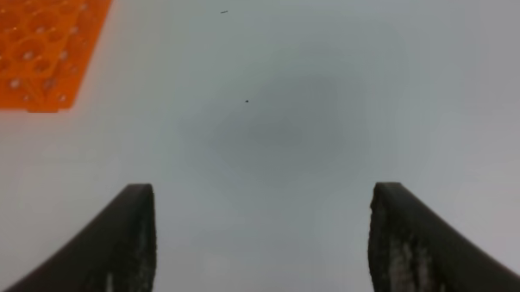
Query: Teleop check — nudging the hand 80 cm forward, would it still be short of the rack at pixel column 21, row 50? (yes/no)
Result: No
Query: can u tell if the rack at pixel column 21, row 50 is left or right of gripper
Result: Left
